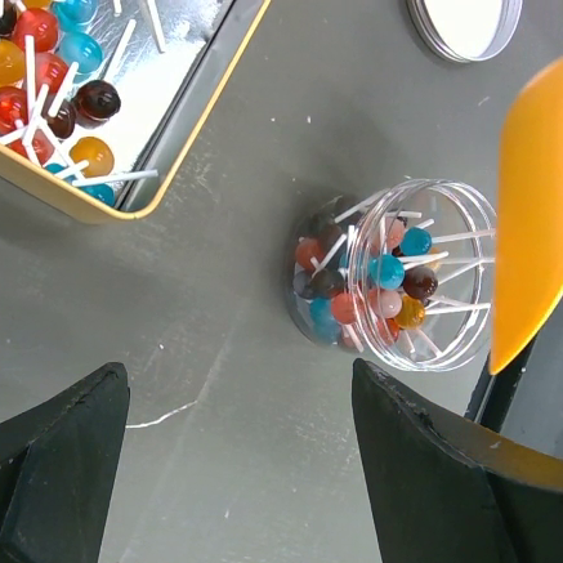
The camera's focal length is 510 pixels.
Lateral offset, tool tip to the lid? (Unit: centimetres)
right by 12.7 cm
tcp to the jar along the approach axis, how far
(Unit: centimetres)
around 7.0 cm
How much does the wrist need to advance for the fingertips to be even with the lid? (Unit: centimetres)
around 22.3 cm
